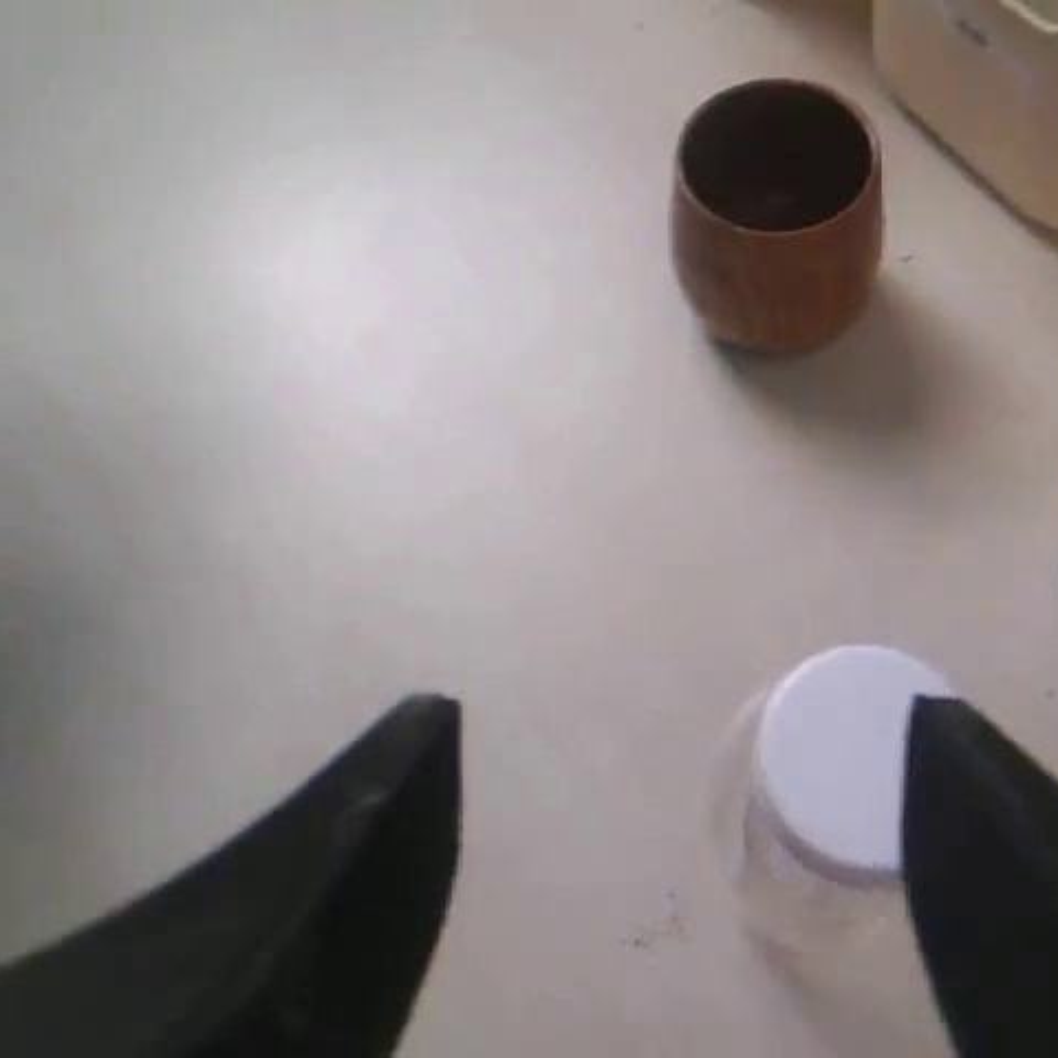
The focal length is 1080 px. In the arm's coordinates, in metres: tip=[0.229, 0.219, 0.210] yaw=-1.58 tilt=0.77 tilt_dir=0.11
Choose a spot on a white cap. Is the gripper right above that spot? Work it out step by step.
White cap: pixel (840, 761)
Spot straight below the gripper: (764, 888)
Gap right in the image ~ 0.019 m
Gap up in the image ~ 0.013 m
Image right, in the arm's axes = (cos(yaw), sin(yaw)) = (cos(-1.58), sin(-1.58)) = (-0.009, -1.000)
Image up, in the arm's axes = (-sin(yaw), cos(yaw)) = (1.000, -0.009)
Move = gap right * image right + gap up * image up = 0.019 * (-0.009, -1.000) + 0.013 * (1.000, -0.009) = (0.013, -0.019) m
Goal = tip + move = (0.229, 0.219) + (0.013, -0.019) = (0.242, 0.200) m
Length of the move = sqrt(0.013**2 + (-0.019)**2) = 0.023 m
Lined up (within 0.02 m)? 0.023 >= 0.02, so no
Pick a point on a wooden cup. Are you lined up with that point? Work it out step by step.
Wooden cup: pixel (779, 212)
Spot straight below the gripper: (764, 888)
Gap right in the image ~ 0.011 m
Gap up in the image ~ 0.232 m
Image right, in the arm's axes = (cos(yaw), sin(yaw)) = (cos(-1.58), sin(-1.58)) = (-0.009, -1.000)
Image up, in the arm's axes = (-sin(yaw), cos(yaw)) = (1.000, -0.009)
Move = gap right * image right + gap up * image up = 0.011 * (-0.009, -1.000) + 0.232 * (1.000, -0.009) = (0.232, -0.013) m
Goal = tip + move = (0.229, 0.219) + (0.232, -0.013) = (0.461, 0.206) m
Length of the move = sqrt(0.232**2 + (-0.013)**2) = 0.232 m
Lined up (within 0.02 m)? 0.232 >= 0.02, so no
